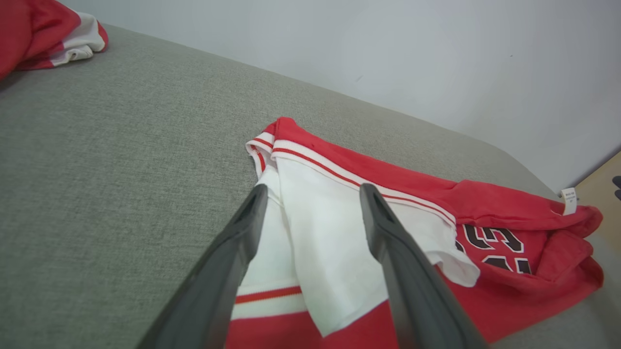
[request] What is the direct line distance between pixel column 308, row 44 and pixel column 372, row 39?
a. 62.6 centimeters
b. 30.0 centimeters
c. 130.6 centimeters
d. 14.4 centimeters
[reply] d. 14.4 centimeters
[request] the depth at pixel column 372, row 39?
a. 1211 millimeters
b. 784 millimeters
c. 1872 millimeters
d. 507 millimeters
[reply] d. 507 millimeters
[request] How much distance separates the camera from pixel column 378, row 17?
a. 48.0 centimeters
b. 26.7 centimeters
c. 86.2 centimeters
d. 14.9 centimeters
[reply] a. 48.0 centimeters
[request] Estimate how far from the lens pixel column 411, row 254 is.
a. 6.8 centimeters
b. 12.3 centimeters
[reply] a. 6.8 centimeters
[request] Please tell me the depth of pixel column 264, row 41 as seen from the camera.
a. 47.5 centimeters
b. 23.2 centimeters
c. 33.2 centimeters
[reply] a. 47.5 centimeters
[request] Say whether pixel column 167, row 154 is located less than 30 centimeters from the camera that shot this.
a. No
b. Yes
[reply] b. Yes
